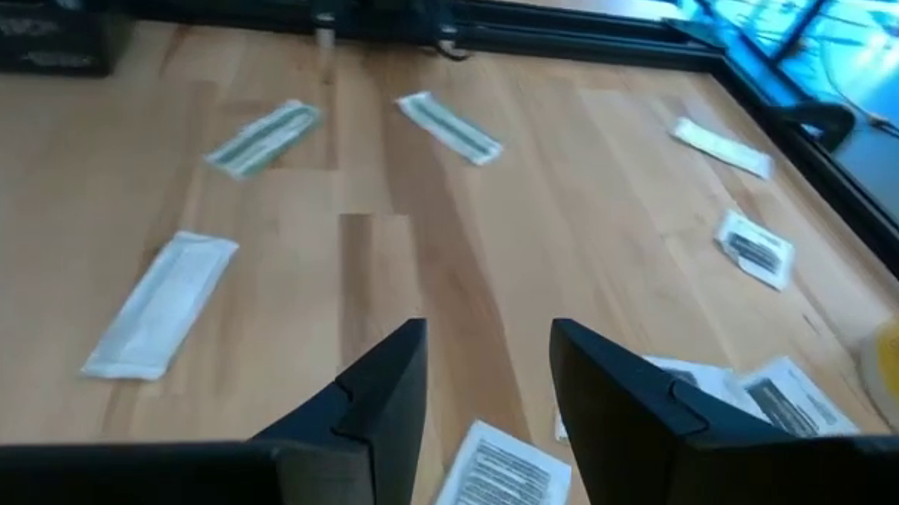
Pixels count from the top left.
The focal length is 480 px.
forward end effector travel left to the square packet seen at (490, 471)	2.8 inches
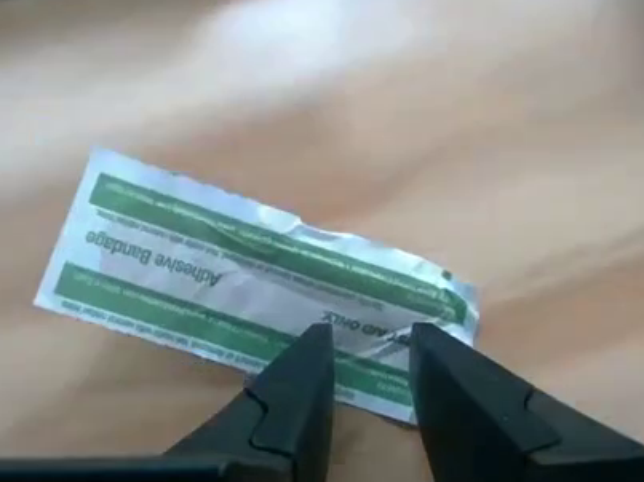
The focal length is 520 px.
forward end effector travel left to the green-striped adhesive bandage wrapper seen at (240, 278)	0.7 inches
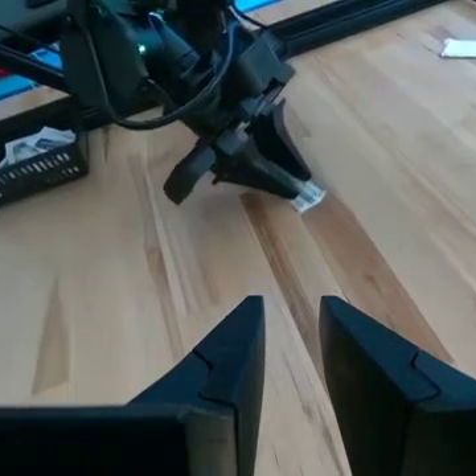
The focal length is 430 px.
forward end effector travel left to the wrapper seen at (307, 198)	11.9 inches
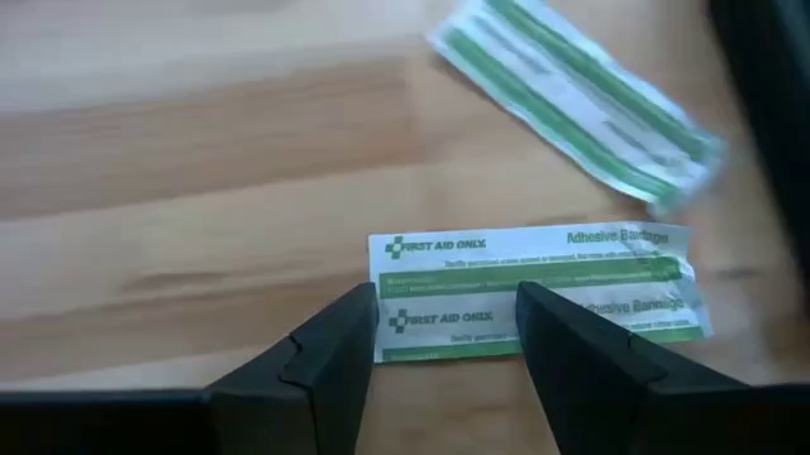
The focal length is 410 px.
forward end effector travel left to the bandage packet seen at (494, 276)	0.4 inches
